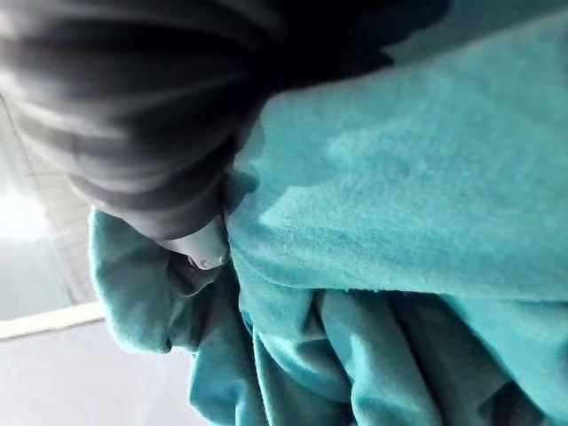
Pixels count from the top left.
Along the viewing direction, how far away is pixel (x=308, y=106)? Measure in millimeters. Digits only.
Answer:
45
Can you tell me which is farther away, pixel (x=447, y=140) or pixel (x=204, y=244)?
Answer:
pixel (x=204, y=244)
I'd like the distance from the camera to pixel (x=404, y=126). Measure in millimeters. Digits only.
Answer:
41
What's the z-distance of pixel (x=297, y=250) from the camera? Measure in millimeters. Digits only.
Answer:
64
